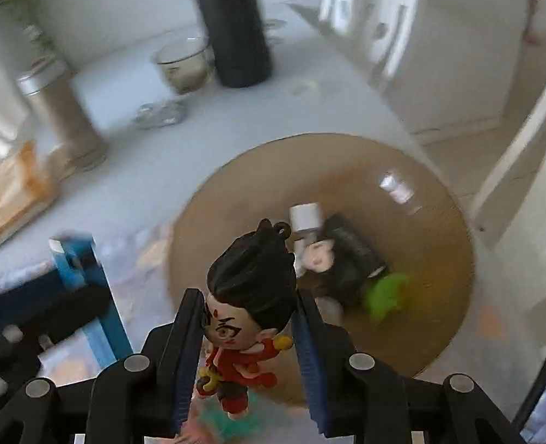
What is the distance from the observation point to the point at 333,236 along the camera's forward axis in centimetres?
34.1

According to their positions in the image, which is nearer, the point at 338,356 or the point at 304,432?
the point at 338,356

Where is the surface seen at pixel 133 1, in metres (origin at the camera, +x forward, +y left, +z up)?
(0.728, 0.376, 0.614)

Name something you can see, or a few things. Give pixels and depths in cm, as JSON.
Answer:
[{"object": "small figurine", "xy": [249, 311], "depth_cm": 10.2}, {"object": "tan mat", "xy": [431, 262], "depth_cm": 28.8}, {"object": "green toy", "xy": [385, 295], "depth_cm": 28.4}]

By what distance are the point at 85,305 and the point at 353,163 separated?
0.300 m

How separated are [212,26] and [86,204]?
1.123 feet

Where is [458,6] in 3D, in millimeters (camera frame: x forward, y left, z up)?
(927, -717, 789)

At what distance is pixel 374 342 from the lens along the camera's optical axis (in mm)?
281

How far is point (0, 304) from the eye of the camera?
0.105 metres

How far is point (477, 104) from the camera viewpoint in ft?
4.374

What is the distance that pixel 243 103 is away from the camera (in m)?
0.537

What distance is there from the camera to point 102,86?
0.683 m

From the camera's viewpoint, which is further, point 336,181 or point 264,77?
point 264,77

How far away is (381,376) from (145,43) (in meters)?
0.988

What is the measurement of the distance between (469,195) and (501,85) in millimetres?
606

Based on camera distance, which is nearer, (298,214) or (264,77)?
(298,214)

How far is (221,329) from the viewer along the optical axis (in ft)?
0.339

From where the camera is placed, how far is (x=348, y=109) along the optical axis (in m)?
0.493
